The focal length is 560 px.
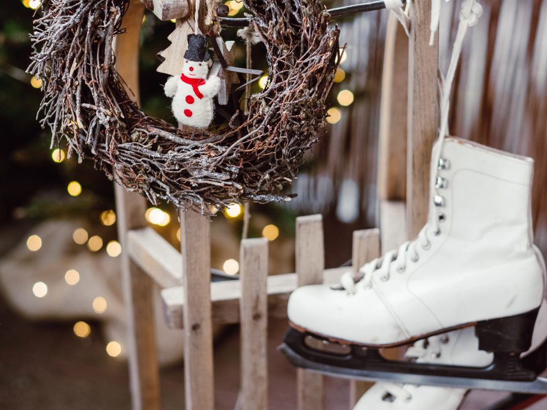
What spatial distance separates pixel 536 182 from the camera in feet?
7.69

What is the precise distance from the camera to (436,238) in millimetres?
818

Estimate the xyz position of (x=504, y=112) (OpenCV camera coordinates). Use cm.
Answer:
(95, -38, 230)

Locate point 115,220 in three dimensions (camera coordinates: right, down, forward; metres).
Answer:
(-0.51, 0.05, 1.84)

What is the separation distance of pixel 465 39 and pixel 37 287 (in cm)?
185

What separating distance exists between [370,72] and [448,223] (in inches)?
69.2

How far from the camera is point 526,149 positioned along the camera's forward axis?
2.31 metres

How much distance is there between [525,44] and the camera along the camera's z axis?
7.17 ft

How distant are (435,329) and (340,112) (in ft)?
4.86

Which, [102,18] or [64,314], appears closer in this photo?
[102,18]

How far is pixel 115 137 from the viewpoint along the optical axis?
26.9 inches

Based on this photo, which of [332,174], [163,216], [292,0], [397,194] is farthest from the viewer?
[332,174]

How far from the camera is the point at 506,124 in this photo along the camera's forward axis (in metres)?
2.31

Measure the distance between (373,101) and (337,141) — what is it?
0.82ft

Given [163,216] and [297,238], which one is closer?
[297,238]

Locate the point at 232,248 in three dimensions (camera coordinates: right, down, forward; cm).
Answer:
(-14, 15, 188)

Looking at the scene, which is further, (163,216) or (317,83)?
(163,216)

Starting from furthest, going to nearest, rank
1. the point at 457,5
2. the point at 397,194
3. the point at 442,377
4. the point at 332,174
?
the point at 332,174 → the point at 457,5 → the point at 397,194 → the point at 442,377

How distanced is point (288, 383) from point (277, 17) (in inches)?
52.2

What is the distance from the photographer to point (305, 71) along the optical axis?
631mm

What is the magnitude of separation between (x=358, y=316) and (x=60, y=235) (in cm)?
155

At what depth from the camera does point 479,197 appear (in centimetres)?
79

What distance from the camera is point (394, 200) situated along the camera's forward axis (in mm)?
1054
